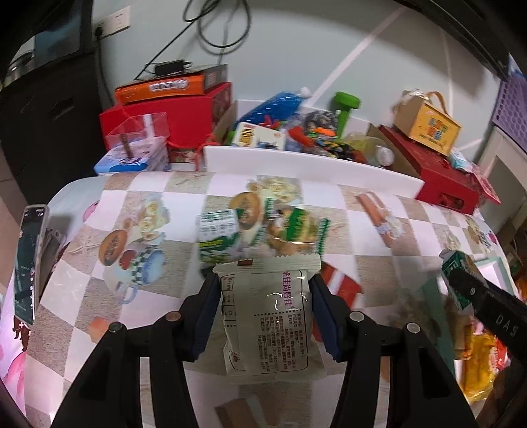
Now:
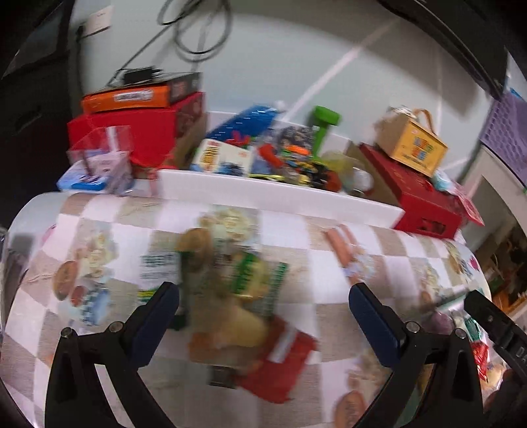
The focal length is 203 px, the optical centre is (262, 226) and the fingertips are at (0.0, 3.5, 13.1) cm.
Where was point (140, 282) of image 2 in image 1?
[199, 236]
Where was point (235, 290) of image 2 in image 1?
[288, 238]
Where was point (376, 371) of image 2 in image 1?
[412, 320]
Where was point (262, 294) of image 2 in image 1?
[312, 242]
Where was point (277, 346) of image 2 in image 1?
[330, 282]
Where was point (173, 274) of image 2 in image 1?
[231, 225]
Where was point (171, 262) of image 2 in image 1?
[228, 216]
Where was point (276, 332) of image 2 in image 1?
[328, 272]
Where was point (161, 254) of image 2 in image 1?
[218, 211]
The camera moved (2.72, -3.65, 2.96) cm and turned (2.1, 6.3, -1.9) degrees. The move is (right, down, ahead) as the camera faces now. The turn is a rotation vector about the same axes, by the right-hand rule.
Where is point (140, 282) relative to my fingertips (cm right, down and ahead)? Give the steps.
Match in image 1: (199, 236)
Lens distortion: too large to triangulate
Estimated depth ≈ 15.2 cm
Right of the camera ≈ -10.9 cm
Down from the camera ≈ 5.0 cm
Offset = (right, down, depth) - fingertips = (-10.9, 5.0, 15.2) - (0.0, 3.5, 13.1) = (-10.9, 1.5, 2.1) cm
Between the fingers? no
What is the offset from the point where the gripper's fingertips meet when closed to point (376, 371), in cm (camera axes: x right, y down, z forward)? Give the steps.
Match in image 1: (412, 320)
Lens distortion: too large to triangulate
Estimated depth ≈ 14.9 cm
Right of the camera ≈ 12.2 cm
Down from the camera ≈ 15.6 cm
Offset = (right, down, depth) - fingertips = (12.2, 15.6, 14.9) - (0.0, 3.5, 13.1) = (12.2, 12.1, 1.8) cm
Between the fingers? no
